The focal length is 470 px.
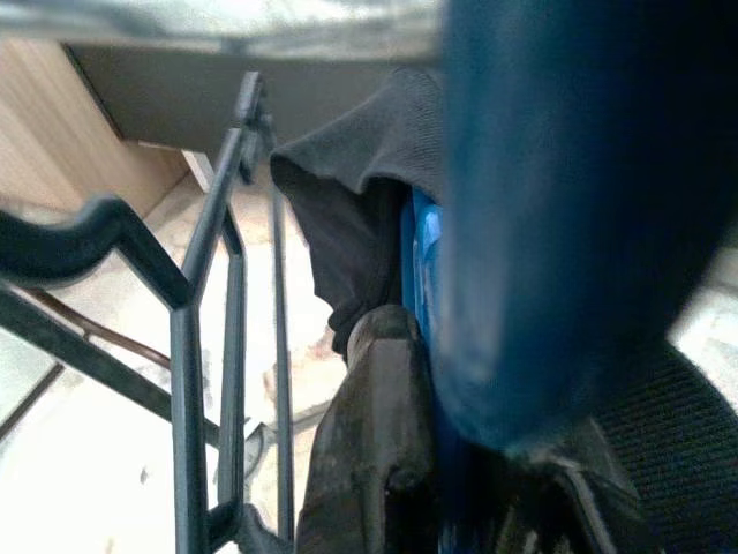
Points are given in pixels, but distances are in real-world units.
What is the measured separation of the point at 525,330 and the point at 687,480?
4.4 centimetres

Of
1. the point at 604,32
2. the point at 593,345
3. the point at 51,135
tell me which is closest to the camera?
the point at 604,32

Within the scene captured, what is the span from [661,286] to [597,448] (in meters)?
0.024

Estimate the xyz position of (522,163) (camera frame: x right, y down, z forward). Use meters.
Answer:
(0.016, -0.011, 0.047)

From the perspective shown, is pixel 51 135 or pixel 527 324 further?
pixel 51 135

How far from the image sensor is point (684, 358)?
0.081m

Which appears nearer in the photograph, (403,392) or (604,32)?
(604,32)

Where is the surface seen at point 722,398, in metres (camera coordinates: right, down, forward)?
(0.061, 0.022, 0.079)

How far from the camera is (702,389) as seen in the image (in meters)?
0.079

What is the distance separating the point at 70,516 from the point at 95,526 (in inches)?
2.15

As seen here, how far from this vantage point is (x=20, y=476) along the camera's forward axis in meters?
0.873

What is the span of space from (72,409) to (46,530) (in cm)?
22.1

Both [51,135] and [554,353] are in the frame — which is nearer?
[554,353]

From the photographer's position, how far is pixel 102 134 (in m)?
1.123

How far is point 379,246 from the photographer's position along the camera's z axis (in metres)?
0.138

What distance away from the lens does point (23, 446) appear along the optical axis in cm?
90.9

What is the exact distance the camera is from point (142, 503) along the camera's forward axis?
81.5 centimetres

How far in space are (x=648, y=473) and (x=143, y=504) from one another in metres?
0.936

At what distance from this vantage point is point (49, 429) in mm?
922

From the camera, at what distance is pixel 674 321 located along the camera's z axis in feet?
0.214

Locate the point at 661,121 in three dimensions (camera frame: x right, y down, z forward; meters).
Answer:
(0.026, -0.013, 0.041)

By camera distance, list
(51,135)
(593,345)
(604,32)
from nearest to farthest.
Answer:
(604,32)
(593,345)
(51,135)

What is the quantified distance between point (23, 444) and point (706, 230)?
116.6 centimetres
